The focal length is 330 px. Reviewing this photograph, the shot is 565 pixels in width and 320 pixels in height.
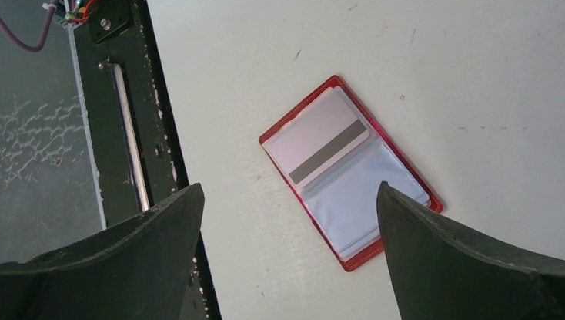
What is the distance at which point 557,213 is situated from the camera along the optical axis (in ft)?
0.81

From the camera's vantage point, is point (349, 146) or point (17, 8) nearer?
point (349, 146)

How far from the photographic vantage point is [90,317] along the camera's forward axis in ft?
0.22

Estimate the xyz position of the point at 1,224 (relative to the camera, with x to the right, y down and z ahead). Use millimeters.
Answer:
(-426, 97, 512)

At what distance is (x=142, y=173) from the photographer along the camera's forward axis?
0.41m

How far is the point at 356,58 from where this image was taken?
0.32 metres

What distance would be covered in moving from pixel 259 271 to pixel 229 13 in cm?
28.8

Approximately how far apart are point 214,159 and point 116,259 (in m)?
0.30

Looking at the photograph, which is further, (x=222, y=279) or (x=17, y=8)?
(x=17, y=8)

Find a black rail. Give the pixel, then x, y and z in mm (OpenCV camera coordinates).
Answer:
(128,124), at (-195, -45, 426)

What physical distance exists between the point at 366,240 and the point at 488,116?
0.482 feet

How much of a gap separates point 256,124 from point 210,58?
103mm

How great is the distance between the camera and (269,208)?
13.48 inches

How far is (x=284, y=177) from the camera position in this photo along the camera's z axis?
0.33 m

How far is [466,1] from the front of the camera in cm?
28.3

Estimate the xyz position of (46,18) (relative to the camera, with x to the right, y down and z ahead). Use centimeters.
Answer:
(-35.2, -21.2, 49.8)

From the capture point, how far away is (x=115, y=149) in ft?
1.41

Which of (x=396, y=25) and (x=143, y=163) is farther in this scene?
(x=143, y=163)
